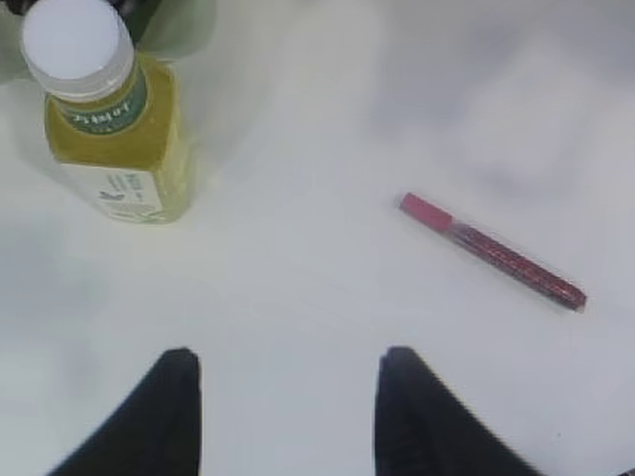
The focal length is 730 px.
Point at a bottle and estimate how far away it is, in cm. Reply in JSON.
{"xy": [112, 115], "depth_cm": 31.5}
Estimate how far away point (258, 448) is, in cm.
44.3
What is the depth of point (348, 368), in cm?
45.6
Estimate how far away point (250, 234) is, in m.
0.474
